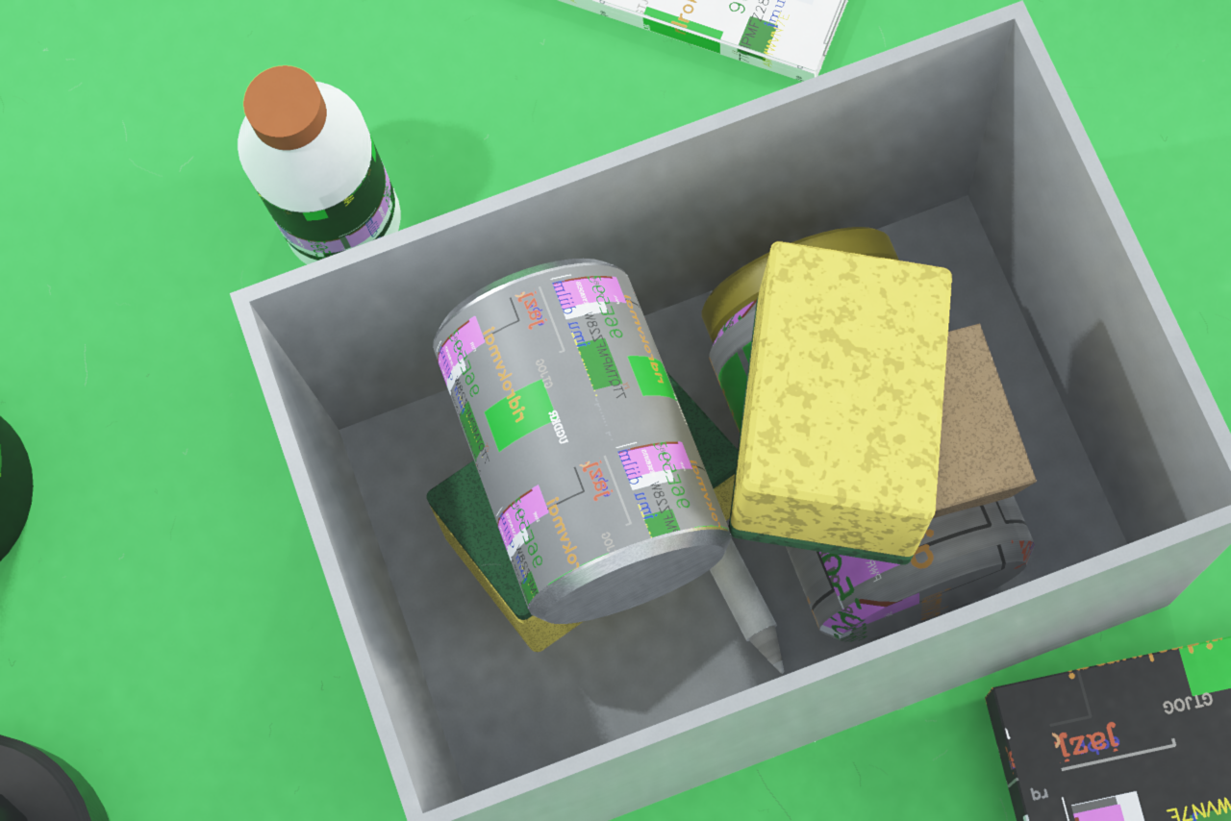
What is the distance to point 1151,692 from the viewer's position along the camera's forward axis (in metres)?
0.815

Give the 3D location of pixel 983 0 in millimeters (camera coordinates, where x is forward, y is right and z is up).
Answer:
(933, 164, 183)

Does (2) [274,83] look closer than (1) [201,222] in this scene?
Yes

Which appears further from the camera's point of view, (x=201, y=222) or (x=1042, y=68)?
(x=201, y=222)

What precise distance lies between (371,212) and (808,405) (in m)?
0.253

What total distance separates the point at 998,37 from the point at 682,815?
33.0 cm

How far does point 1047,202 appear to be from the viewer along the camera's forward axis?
78.9 centimetres

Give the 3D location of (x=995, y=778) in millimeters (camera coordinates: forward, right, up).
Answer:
(838, 152, -147)

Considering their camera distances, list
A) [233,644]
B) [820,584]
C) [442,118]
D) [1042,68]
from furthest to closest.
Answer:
1. [442,118]
2. [233,644]
3. [820,584]
4. [1042,68]

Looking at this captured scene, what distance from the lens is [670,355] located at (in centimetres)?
89.3

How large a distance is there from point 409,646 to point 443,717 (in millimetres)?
35

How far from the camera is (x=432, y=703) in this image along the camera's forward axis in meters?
0.852

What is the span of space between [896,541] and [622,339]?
0.379ft

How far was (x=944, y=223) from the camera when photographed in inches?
35.51

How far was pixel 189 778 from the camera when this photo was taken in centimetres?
85.8

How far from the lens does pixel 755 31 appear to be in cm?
92.2

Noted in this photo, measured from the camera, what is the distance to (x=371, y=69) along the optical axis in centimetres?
94.2
